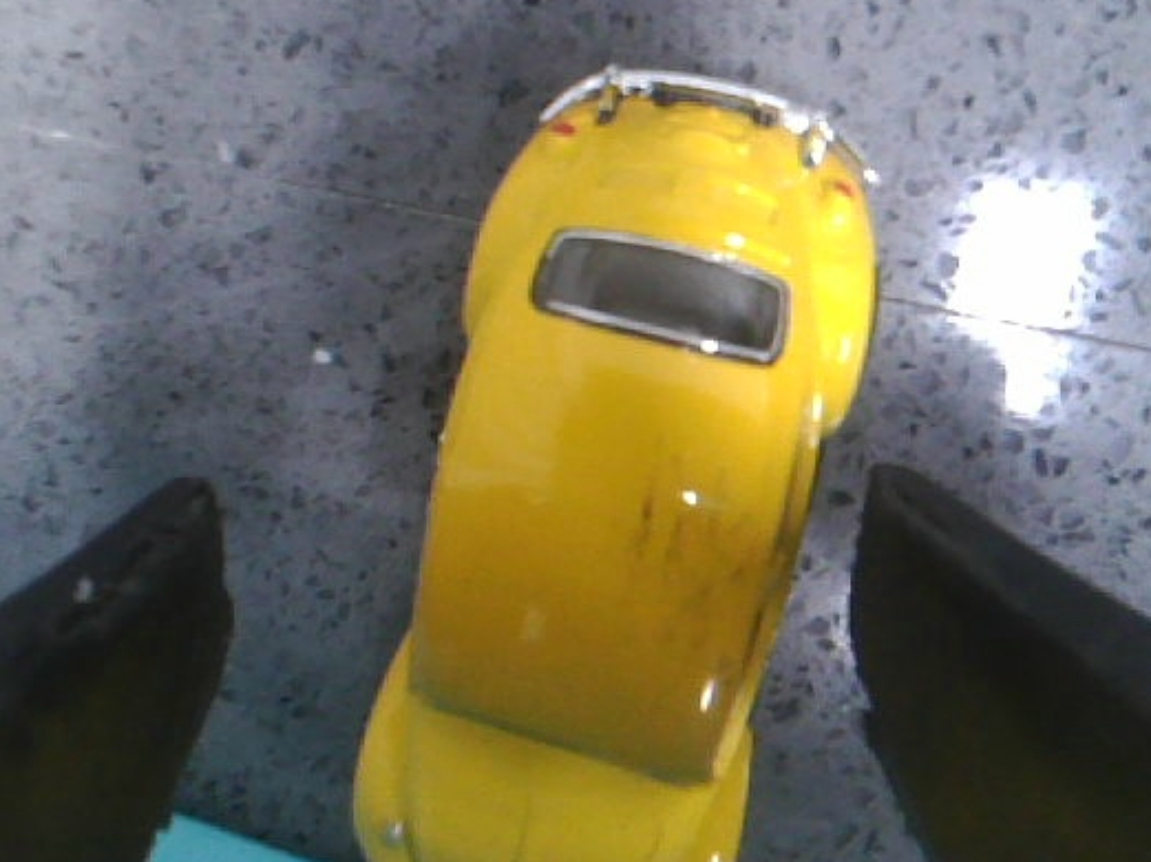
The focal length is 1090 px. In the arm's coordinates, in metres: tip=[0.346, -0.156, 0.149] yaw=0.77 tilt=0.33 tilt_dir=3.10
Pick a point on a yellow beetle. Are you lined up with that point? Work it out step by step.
Yellow beetle: at (626, 496)
Going straight down, the gripper lands at: (525, 603)
Error right in the picture ~ 0.011 m
Error up in the picture ~ 0.016 m
Picture right, in the arm's axes = (cos(yaw), sin(yaw)) = (cos(0.77), sin(0.77)) = (0.718, 0.696)
Picture up, in the arm's axes = (-sin(yaw), cos(yaw)) = (-0.696, 0.718)
Move = error right * picture right + error up * picture up = 0.011 * (0.718, 0.696) + 0.016 * (-0.696, 0.718) = (-0.003, 0.019) m
New position = tip + move = (0.346, -0.156) + (-0.003, 0.019) = (0.343, -0.137) m
Length of the move = sqrt((-0.003)**2 + 0.019**2) = 0.019 m
Lined up (within 0.02 m)? 0.019 < 0.02, so yes
